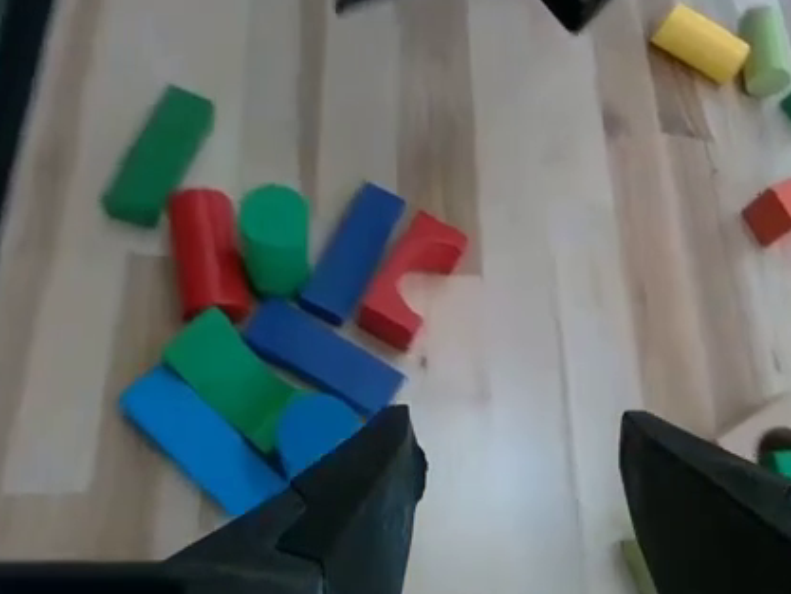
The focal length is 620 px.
Operator: Which way must you shift to be aligned with the long blue block at x=346, y=270: left or right?
Robot: left
Operator: How far must the fingertips go to be at the green round block at x=274, y=211? Measure in cm. Digits only.
Robot: 18.4
Operator: How far is the green bar at x=160, y=156 beyond where the jaws currently end, along the gripper axis? Measure in cm. Digits only.
Robot: 21.3
Operator: What's the lateral misalignment of the green bar at x=160, y=156 relative to the jaws? Measure in cm. Digits only. Count left as positive.
Robot: +16.1
